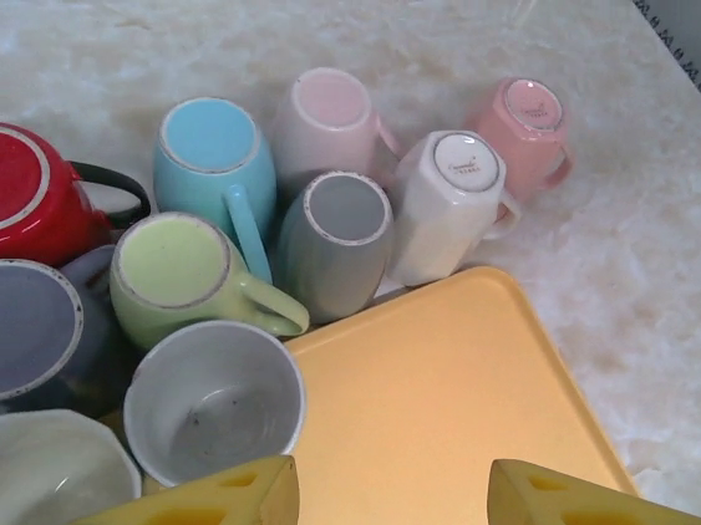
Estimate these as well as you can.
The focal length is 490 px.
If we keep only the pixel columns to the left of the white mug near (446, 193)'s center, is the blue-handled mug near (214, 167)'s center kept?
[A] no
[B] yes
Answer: B
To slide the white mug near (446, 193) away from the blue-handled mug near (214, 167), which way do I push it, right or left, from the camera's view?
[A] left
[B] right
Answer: B
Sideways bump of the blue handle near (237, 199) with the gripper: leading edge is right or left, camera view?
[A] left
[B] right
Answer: A
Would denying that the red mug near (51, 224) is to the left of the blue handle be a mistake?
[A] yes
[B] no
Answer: A
